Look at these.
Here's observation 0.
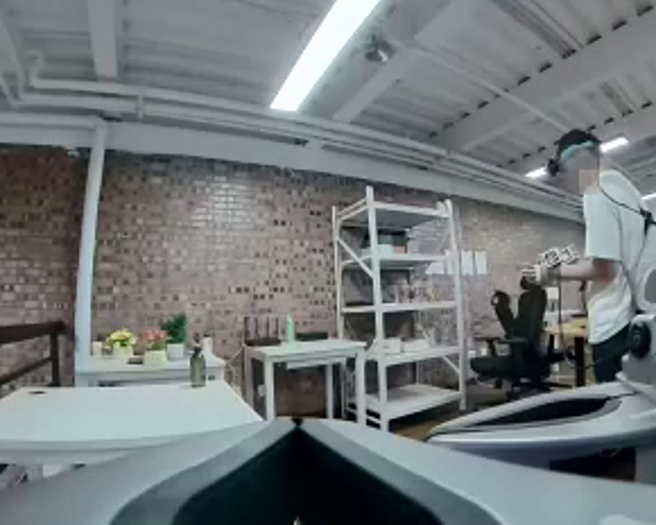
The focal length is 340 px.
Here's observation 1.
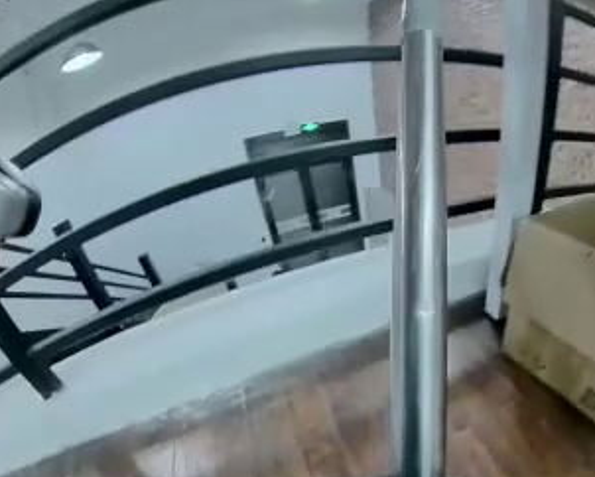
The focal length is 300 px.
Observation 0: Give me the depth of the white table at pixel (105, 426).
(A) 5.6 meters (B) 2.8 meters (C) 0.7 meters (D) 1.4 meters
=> C
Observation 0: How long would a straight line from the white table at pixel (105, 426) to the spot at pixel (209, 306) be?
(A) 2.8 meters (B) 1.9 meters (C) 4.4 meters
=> B
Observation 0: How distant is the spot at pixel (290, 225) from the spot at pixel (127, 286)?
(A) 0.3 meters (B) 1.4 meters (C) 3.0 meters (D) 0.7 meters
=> B
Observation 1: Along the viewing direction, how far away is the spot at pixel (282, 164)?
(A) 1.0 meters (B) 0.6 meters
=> B
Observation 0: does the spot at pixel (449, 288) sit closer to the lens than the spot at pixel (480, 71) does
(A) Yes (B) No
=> B
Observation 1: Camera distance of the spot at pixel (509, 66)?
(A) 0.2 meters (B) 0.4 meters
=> B
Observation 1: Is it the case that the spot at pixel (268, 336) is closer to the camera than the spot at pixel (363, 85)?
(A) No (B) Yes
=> B
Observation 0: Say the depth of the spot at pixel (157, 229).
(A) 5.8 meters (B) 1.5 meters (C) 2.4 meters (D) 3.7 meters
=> C
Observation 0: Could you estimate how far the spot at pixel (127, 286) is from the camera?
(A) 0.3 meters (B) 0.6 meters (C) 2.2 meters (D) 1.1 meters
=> C
